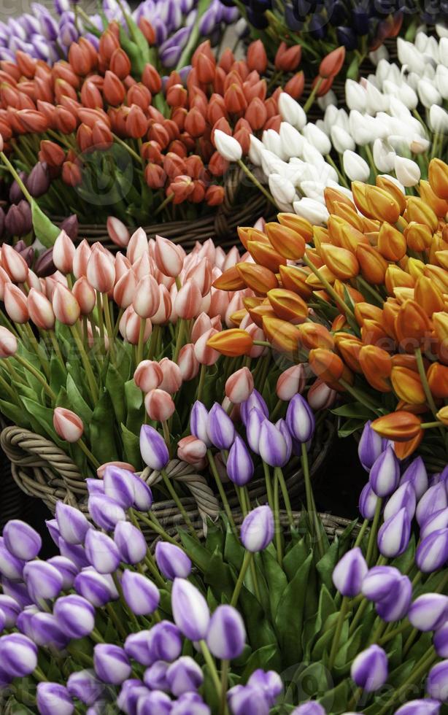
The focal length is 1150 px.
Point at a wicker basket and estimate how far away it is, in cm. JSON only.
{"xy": [199, 226], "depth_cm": 176.5}
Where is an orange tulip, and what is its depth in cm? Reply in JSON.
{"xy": [398, 426], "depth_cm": 118.0}
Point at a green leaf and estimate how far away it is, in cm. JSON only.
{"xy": [43, 226], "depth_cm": 159.0}
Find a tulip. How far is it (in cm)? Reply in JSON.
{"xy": [190, 610], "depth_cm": 103.3}
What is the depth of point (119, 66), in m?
1.837
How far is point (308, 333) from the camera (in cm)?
124.7
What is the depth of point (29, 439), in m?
1.389
